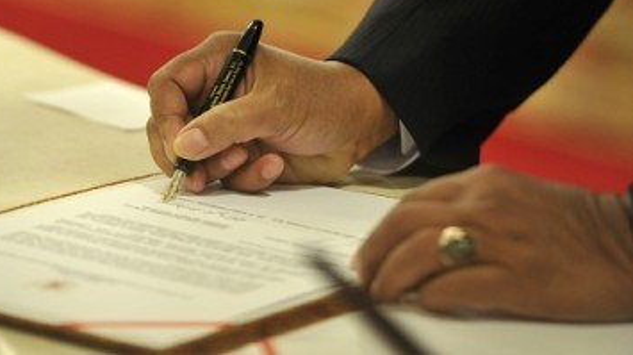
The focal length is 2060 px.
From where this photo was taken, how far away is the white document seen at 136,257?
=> 1132 millimetres
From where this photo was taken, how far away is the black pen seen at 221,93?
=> 1321 millimetres
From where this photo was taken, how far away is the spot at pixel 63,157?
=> 1354 millimetres
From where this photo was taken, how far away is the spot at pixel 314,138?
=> 1334 millimetres
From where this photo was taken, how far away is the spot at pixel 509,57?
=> 1405 millimetres
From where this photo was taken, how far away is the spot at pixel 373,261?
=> 1102 millimetres
